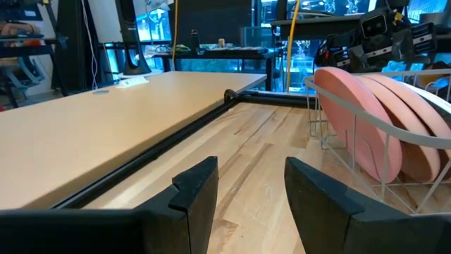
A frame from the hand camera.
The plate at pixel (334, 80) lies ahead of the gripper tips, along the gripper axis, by 0.27 metres.
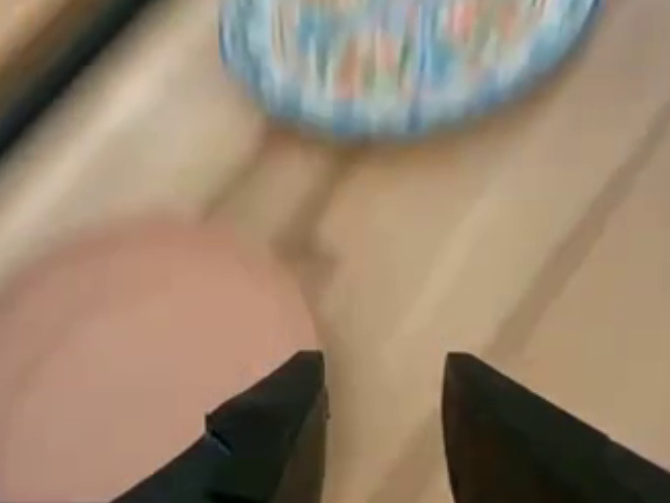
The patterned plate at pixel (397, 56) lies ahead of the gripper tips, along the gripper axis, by 0.29 metres.
